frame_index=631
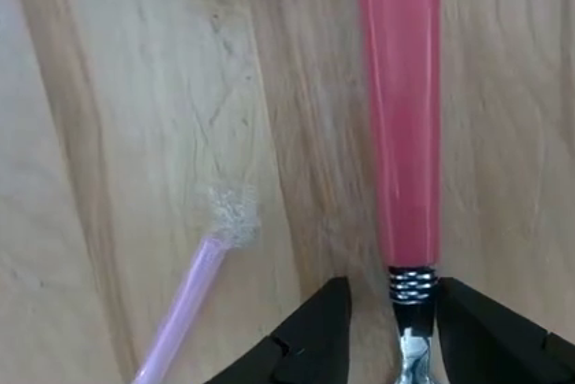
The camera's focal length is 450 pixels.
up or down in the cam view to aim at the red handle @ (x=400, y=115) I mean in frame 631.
up

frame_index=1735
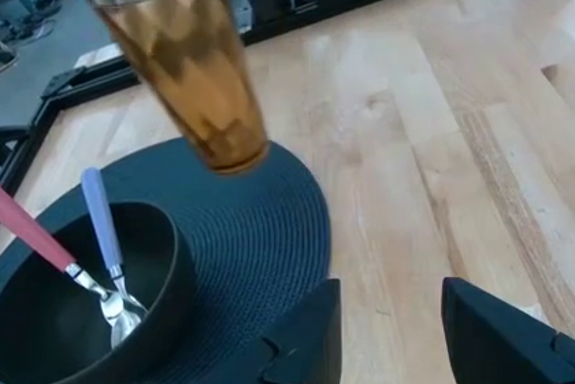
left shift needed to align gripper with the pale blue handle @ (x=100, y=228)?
yes

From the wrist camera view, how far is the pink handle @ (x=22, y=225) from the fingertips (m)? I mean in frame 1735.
0.332

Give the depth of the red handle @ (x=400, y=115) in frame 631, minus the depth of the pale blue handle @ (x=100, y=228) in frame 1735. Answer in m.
-0.245

